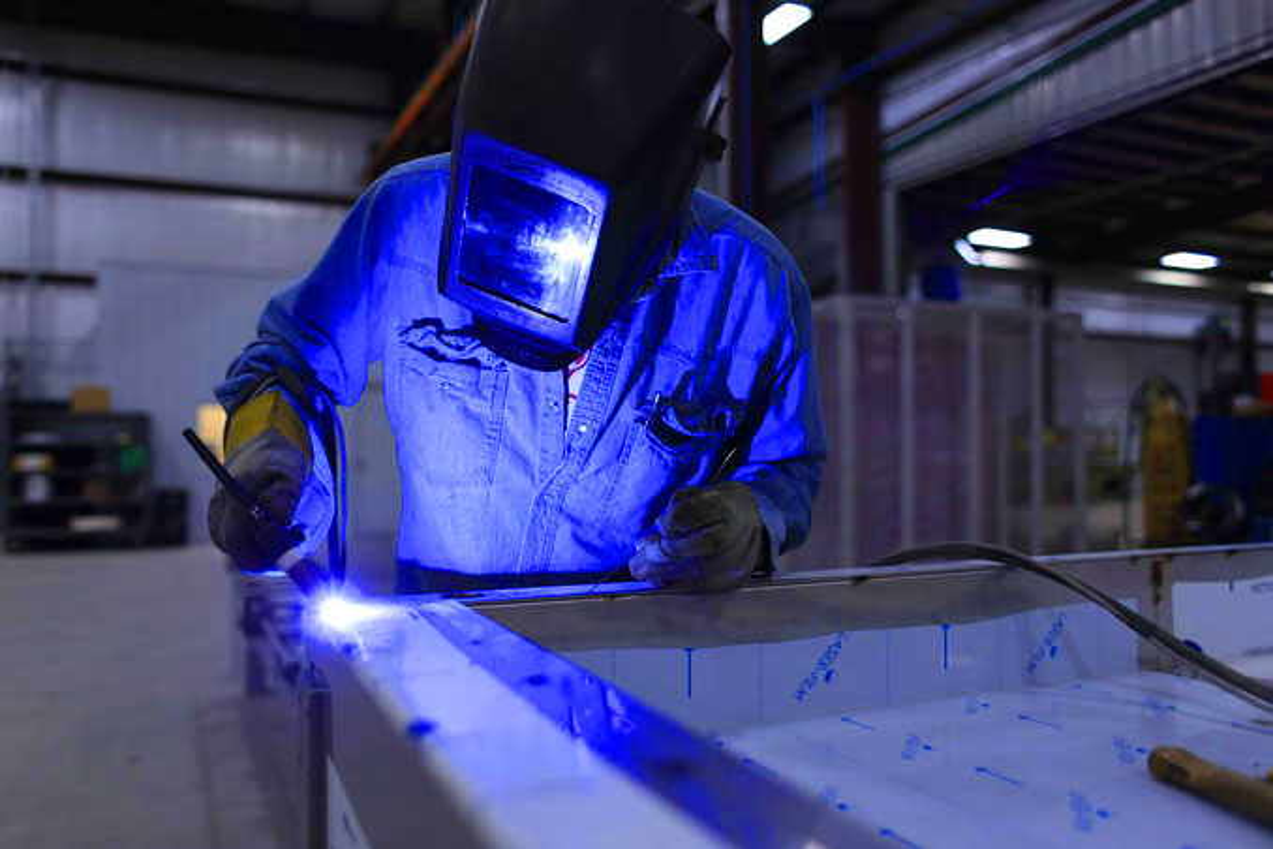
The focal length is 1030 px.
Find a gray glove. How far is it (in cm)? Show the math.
Pixel: (705, 541)
Edges: (633, 573), (759, 515)
Apparent size = sqrt((759 - 633)^2 + (573 - 515)^2) = 139 px
Real size ≈ 13.8 cm
Depth = focal length * real size / apparent size = 1030 * 13.8 / 139 = 102.3 cm
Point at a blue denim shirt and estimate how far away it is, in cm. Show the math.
Pixel: (511, 419)
Edges: (246, 352), (821, 425)
Apparent size = sqrt((821 - 246)^2 + (425 - 352)^2) = 580 px
Real size ≈ 71.5 cm
Depth = focal length * real size / apparent size = 1030 * 71.5 / 580 = 127.0 cm
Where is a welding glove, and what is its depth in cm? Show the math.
Pixel: (261, 474)
Edges: (237, 564), (280, 395)
Apparent size = sqrt((280 - 237)^2 + (564 - 395)^2) = 174 px
Real size ≈ 17.9 cm
Depth = focal length * real size / apparent size = 1030 * 17.9 / 174 = 106.0 cm
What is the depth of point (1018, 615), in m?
1.124
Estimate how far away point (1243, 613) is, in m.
1.283
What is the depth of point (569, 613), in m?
0.930
